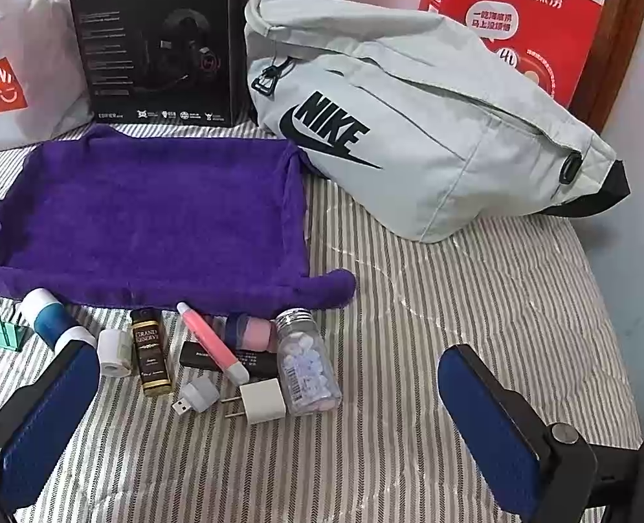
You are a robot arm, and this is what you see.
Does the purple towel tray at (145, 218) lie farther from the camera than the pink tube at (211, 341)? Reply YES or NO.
YES

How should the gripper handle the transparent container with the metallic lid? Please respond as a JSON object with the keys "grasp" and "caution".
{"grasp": "Close the jaws gently around the sides of the body, below the lid.", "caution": "Avoid excessive force and avoid knocking the small items beside it."}

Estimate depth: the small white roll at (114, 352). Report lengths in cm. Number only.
26.9

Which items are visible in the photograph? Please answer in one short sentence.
A Nike bag, a cloth, a black box, a plug and several small bottles and tubes are visible on a striped bedcover.

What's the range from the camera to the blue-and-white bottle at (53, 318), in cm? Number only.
26.8

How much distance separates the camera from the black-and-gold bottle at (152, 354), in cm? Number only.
29.0

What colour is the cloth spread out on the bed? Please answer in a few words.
Deep purple.

